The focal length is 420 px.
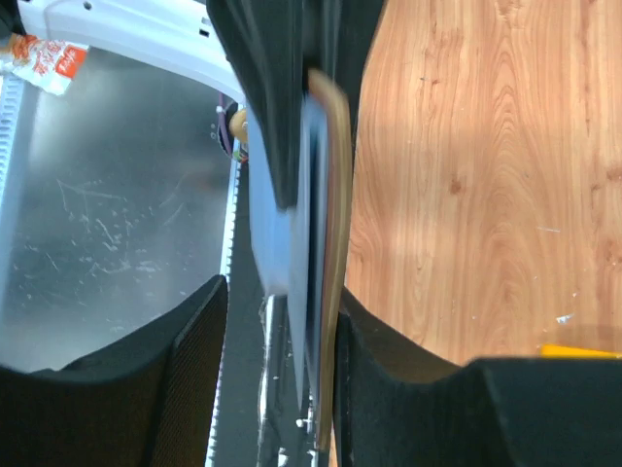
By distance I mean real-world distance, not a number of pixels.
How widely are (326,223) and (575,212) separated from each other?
0.448 meters

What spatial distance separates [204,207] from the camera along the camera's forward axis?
1.685ft

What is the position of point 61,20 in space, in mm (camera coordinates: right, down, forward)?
(-185, -158, 299)

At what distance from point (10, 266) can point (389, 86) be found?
1.797 ft

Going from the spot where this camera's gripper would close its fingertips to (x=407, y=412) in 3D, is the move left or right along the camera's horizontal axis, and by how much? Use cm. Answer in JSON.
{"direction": "right", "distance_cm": 2.4}

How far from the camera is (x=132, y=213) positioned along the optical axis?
52.6cm

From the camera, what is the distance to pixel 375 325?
10.0 cm

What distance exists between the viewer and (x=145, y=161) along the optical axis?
537mm

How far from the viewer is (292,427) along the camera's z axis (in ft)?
1.499

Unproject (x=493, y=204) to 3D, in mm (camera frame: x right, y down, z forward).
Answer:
(199, -31, 466)

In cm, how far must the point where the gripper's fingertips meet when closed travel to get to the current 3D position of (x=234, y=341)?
35.5

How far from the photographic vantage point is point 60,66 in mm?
571

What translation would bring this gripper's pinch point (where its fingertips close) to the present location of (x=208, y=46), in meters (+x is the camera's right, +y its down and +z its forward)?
(-0.071, -0.171, 0.187)

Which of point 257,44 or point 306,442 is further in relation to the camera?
point 306,442

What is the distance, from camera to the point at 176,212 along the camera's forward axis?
20.39 inches

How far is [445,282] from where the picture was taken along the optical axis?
45.9cm

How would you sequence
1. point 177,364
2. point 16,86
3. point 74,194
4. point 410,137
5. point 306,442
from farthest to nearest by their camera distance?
point 16,86 > point 74,194 > point 410,137 > point 306,442 > point 177,364

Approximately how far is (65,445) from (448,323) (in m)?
0.445

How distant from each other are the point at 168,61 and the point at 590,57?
1.493ft

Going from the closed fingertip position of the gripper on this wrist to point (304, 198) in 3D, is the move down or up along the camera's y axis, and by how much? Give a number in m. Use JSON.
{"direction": "up", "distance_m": 0.028}

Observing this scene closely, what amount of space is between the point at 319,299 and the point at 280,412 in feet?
1.297

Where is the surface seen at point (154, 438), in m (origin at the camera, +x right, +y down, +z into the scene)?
(-0.027, 0.035, 0.069)

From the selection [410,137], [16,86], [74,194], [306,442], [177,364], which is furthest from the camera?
[16,86]

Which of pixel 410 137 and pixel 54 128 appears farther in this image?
pixel 54 128

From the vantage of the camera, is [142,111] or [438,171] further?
[142,111]

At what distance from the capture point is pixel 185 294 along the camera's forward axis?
498 millimetres
